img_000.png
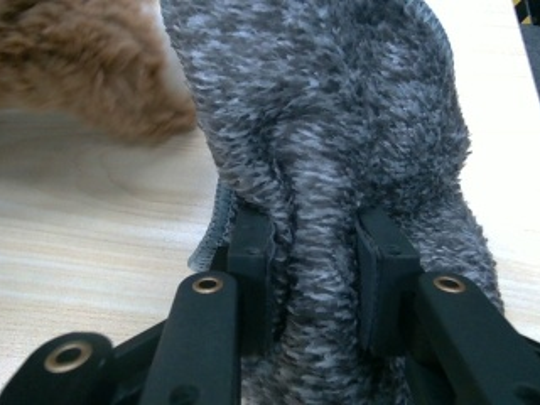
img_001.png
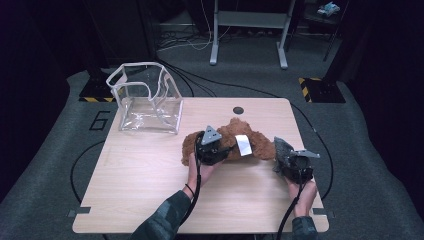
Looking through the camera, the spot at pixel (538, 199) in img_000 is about 15.9 centimeters away.
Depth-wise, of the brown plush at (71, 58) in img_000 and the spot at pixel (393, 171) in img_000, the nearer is the spot at pixel (393, 171) in img_000.
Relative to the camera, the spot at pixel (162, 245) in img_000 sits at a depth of 15.7 centimeters.
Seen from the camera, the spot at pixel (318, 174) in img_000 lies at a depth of 8.5 centimeters.
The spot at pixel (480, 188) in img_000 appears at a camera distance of 16.2 centimeters.
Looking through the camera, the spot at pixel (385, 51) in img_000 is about 8.6 centimeters away.
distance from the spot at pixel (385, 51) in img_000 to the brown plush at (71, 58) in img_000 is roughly 12.4 centimeters
